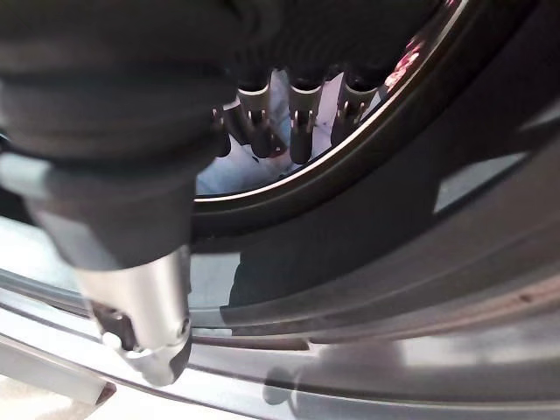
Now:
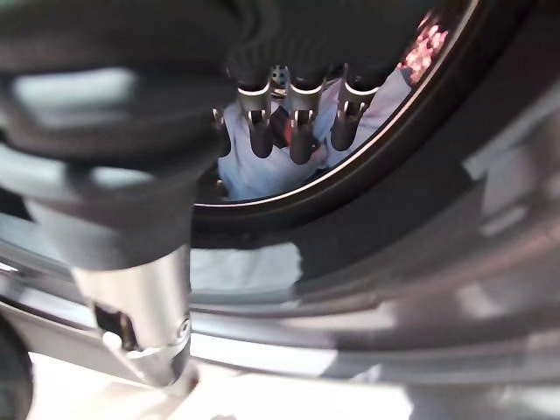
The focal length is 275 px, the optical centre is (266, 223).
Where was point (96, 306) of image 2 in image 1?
on the gripper
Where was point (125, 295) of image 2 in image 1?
on the gripper
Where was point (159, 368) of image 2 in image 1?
on the gripper
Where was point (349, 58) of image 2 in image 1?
on the gripper
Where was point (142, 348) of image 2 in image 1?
on the gripper
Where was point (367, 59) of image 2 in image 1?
on the gripper
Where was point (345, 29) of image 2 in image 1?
on the gripper
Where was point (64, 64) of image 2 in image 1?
on the gripper
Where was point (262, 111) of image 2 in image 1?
on the gripper
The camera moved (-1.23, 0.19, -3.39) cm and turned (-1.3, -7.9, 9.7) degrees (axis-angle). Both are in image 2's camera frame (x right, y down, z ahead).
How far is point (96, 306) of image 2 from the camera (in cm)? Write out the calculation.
Match in image 1: it moves with the camera, so can't triangulate
Depth ~ 7.8 cm
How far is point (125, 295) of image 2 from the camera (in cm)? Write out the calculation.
Match in image 1: it moves with the camera, so can't triangulate
Depth ~ 7.5 cm
